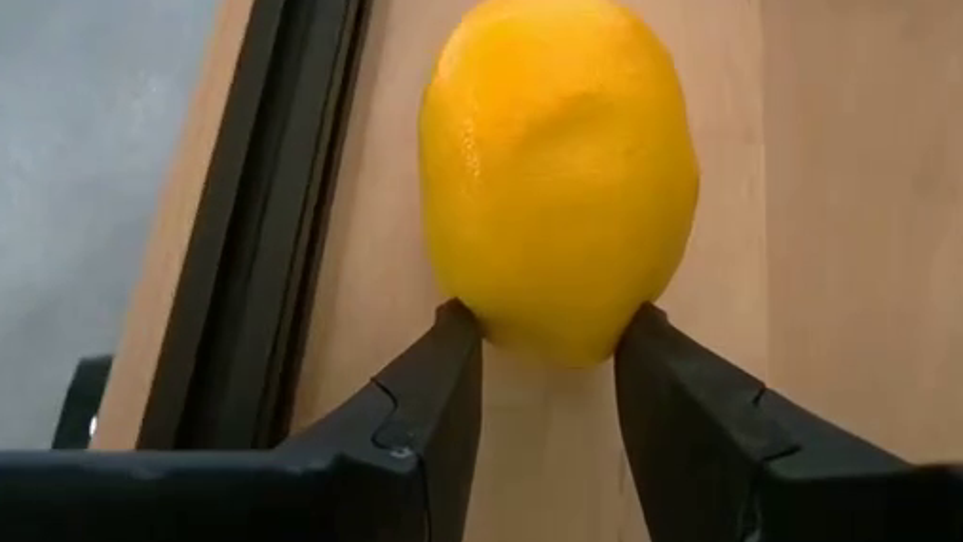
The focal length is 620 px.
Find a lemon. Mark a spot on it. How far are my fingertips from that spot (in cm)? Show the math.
Where the fingertips would meet: at (554, 326), depth ≈ 11.0 cm
Lemon: at (557, 149), depth ≈ 8.5 cm
Forward = object depth − fingertip depth = 8.5 − 11.0 = -2.5 cm
Right of the fingertips ≈ -0.2 cm
Down from the fingertips ≈ -2.9 cm
Total distance = √(forward² + right² + down²) = √((-2.5)² + (-0.2)² + (-2.9)²) = 3.8 cm
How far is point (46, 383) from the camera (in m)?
0.911
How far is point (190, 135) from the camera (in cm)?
12.0
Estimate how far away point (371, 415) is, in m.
0.066
